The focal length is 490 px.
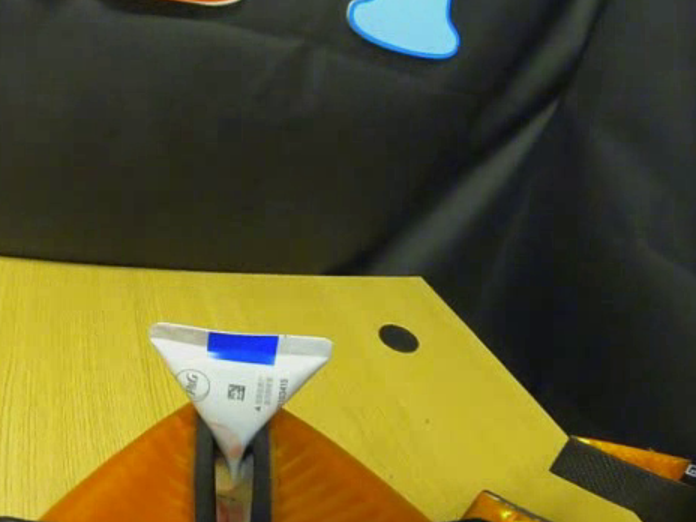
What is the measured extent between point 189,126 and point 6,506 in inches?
17.88

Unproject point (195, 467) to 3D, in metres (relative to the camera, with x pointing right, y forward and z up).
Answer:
(-0.034, 0.104, -0.058)

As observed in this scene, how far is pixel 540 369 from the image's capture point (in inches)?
32.35

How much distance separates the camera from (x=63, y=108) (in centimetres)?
39.5

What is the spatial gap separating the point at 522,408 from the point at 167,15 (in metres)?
0.713

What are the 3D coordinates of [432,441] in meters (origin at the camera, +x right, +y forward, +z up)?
(0.107, 0.519, -0.237)

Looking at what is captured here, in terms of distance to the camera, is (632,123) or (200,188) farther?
(632,123)

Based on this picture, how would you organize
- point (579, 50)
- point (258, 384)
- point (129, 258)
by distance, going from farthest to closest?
point (579, 50) → point (129, 258) → point (258, 384)

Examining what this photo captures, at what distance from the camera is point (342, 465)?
0.113m

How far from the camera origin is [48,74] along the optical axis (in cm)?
36.3

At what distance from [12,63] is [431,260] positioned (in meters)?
0.699

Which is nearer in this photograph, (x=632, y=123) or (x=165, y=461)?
(x=165, y=461)

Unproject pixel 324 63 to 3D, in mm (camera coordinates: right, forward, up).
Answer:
(-18, 498, 250)

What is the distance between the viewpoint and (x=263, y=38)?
44.5 centimetres

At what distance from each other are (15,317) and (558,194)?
81.8cm

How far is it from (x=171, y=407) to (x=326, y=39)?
46.3cm

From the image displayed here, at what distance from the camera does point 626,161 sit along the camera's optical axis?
65.1 centimetres

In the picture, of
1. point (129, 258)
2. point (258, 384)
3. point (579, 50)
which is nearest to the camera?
point (258, 384)

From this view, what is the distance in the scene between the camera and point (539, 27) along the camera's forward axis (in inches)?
24.19

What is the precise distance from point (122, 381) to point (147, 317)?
4.43 inches

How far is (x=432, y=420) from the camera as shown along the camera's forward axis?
0.555 meters

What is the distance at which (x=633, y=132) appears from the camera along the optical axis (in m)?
0.633
